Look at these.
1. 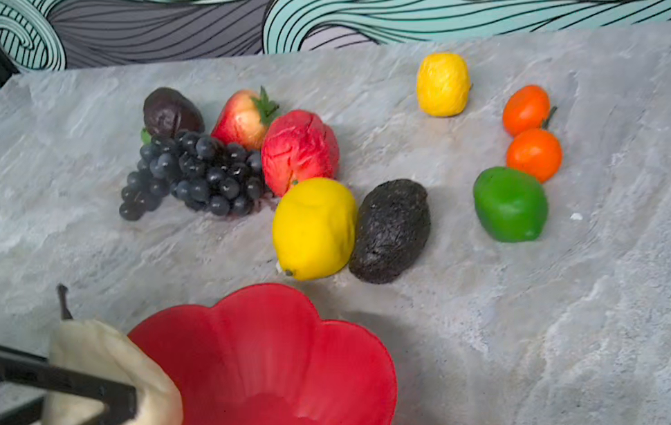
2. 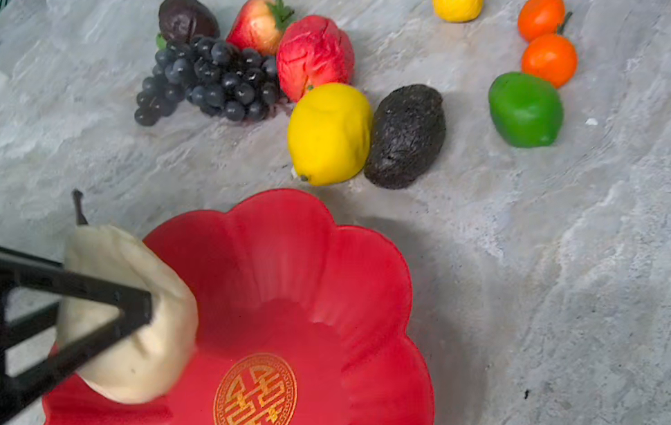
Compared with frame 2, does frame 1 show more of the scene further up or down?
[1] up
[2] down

1

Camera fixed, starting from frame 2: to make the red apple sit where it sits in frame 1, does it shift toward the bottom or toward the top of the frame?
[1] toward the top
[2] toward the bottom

2

